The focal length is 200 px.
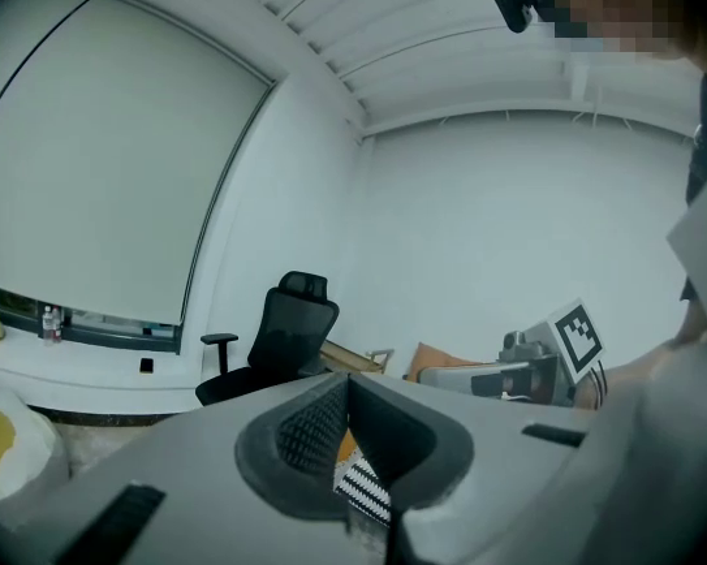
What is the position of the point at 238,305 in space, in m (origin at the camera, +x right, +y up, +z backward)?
(-0.702, -0.144, -1.099)

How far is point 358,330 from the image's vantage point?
1.497 metres

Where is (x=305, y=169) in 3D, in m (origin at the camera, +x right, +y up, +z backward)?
(-0.357, 0.851, -1.334)

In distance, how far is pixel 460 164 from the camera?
1.269 metres

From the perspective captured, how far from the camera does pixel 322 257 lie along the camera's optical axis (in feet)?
5.200

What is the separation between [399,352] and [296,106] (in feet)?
6.390

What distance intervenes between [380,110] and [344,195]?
97.7cm

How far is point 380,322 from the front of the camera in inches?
55.35

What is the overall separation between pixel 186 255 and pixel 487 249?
1837mm

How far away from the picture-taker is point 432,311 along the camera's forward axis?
48.12 inches

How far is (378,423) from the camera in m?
0.084

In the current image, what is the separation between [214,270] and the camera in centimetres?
95.1

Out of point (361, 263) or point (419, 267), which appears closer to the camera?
point (419, 267)

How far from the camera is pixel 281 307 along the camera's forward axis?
1225mm

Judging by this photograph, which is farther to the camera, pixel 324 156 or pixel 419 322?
pixel 324 156

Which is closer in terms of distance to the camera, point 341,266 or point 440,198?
point 440,198

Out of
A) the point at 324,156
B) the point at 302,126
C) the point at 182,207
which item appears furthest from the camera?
the point at 324,156

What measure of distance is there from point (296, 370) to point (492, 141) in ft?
6.964

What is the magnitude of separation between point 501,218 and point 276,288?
1.548 m

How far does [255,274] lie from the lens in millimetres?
1163

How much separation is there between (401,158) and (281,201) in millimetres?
1136

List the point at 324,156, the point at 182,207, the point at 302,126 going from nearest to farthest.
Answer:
the point at 182,207, the point at 302,126, the point at 324,156

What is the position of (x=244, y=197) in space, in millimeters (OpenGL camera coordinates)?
(-649, 509, -1019)
